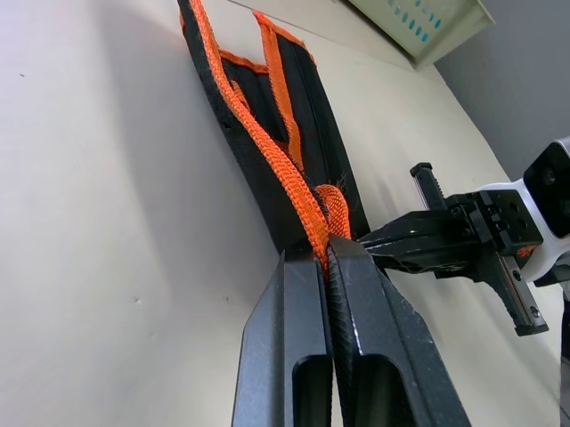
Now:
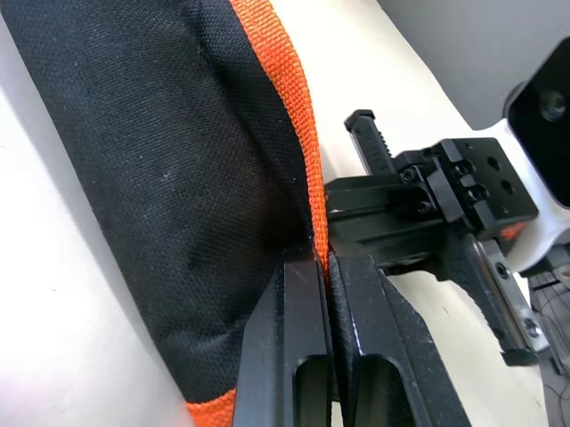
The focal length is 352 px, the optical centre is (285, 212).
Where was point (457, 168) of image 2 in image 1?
[489, 209]
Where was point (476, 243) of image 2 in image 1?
[500, 257]
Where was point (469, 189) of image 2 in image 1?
[496, 223]
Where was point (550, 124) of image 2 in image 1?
[549, 187]
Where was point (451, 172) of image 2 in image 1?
[485, 211]
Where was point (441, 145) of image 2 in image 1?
[479, 193]
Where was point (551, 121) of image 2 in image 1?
[549, 185]
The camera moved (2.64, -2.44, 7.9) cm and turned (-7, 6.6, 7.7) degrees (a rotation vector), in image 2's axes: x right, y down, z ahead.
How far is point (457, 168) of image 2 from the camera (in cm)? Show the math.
Same point in image 1: (489, 209)
Lens distortion: small
Without the rotation = (489, 209) rotated by (7, -6.6, -7.7) degrees = (435, 144)
Parallax in y = 144 - 168 = -24 px
Pixels from centre = 144 - 212 = -68 px
Depth = (focal length * move down - pixels from centre * move ahead) / parallax = (352 * (-2.44) - (-68) * 7.9) / (-24) = (-858.88 - (-537.2)) / (-24) = -321.68 / (-24) = 13.4 cm
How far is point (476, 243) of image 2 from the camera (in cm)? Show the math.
Same point in image 1: (500, 257)
Lens distortion: small
Without the rotation = (500, 257) rotated by (7, -6.6, -7.7) degrees = (448, 188)
Parallax in y = 188 - 243 = -55 px
Pixels from centre = 188 - 212 = -24 px
Depth = (focal length * move down - pixels from centre * move ahead) / parallax = (352 * (-2.44) - (-24) * 7.9) / (-55) = (-858.88 - (-189.6)) / (-55) = -669.28 / (-55) = 12.2 cm
